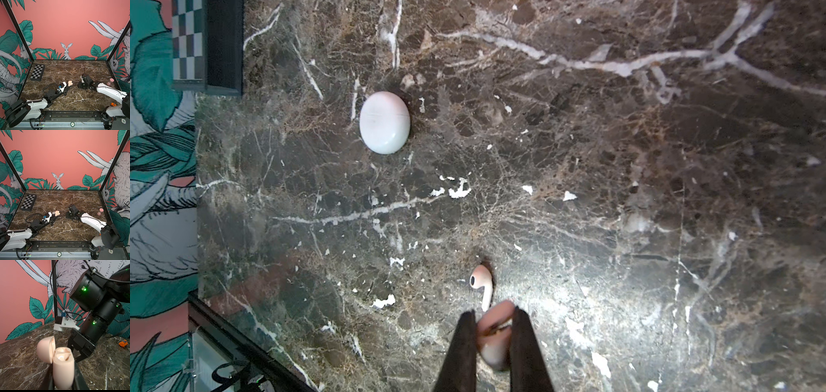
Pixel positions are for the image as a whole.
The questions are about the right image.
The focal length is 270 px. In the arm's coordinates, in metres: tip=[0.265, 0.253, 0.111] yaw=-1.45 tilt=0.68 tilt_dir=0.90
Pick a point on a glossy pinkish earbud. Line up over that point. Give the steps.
Glossy pinkish earbud: pixel (494, 348)
Where the gripper would land: (489, 324)
Gap right in the picture ≈ 0.002 m
Gap up in the picture ≈ -0.005 m
Picture right, in the arm's axes = (cos(yaw), sin(yaw)) = (cos(-1.45), sin(-1.45)) = (0.121, -0.993)
Picture up, in the arm's axes = (-sin(yaw), cos(yaw)) = (0.993, 0.121)
Move = gap right * picture right + gap up * picture up = 0.002 * (0.121, -0.993) + (-0.005) * (0.993, 0.121) = (-0.005, -0.003) m
Goal = tip + move = (0.265, 0.253) + (-0.005, -0.003) = (0.260, 0.250) m
Distance to move = sqrt((-0.005)^2 + (-0.003)^2) = 0.006 m
Lined up before the move (within 0.02 m)? 0.006 < 0.02, so yes
